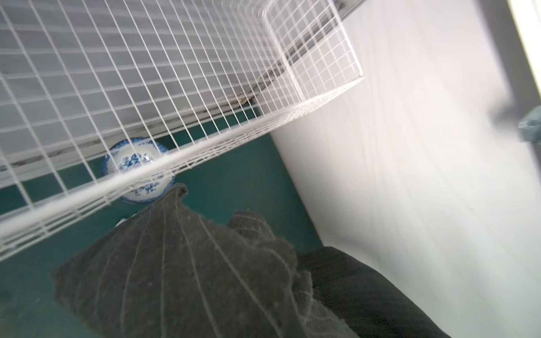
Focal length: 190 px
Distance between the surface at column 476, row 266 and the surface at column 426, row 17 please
0.511 metres
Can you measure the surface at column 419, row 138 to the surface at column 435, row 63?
0.135 metres
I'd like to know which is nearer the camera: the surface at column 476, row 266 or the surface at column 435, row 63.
The surface at column 435, row 63
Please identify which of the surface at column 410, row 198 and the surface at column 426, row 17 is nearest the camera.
The surface at column 426, row 17
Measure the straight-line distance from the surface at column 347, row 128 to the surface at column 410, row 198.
0.221 metres
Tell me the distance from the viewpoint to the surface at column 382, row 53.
0.381 metres
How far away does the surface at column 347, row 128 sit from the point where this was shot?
0.493 metres
